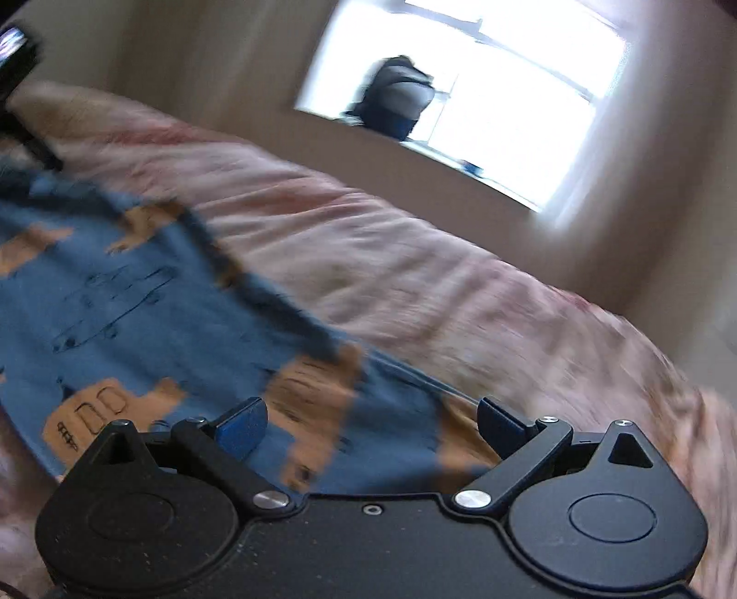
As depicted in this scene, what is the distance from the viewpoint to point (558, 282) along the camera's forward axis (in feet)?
4.402

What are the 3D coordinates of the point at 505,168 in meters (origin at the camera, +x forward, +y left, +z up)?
(1.900, -0.829, 0.930)

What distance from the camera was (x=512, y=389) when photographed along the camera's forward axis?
0.233 metres

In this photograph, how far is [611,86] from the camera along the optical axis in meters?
0.951

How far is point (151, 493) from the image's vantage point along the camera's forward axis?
51 millimetres

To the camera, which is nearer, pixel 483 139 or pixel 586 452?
pixel 586 452

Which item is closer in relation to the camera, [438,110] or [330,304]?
[330,304]

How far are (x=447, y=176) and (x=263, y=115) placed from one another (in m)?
0.948

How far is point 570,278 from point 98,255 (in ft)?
5.063

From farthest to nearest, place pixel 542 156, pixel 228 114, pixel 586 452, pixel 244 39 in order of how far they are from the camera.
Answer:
pixel 542 156 > pixel 228 114 > pixel 244 39 > pixel 586 452

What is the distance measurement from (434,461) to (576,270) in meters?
1.429

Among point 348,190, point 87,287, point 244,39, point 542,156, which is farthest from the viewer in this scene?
point 542,156

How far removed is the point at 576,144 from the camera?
46.14 inches

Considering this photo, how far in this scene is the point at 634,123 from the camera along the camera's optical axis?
0.951 m

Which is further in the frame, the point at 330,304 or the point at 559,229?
the point at 559,229

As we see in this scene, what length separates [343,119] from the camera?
1.583 m

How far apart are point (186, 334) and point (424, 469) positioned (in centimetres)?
14.9

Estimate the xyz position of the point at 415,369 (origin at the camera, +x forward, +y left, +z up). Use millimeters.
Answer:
(219, -27, -33)

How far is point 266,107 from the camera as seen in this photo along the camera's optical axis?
1.402 m

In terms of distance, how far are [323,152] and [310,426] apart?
61.91 inches

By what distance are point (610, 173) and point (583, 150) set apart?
0.512 ft

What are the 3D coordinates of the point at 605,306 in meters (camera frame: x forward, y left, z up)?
(1.284, -1.038, 0.051)

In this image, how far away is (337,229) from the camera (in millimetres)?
331
